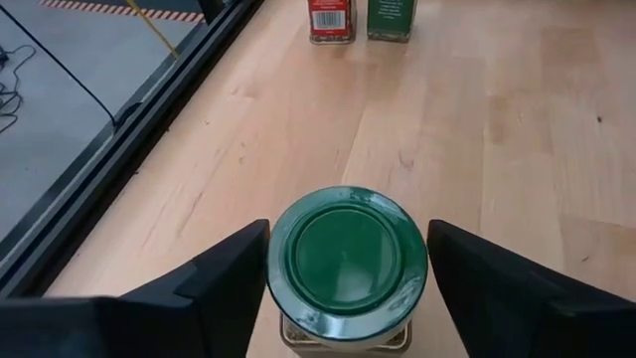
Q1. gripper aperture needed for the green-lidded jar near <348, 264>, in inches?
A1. Just about 1.7in.

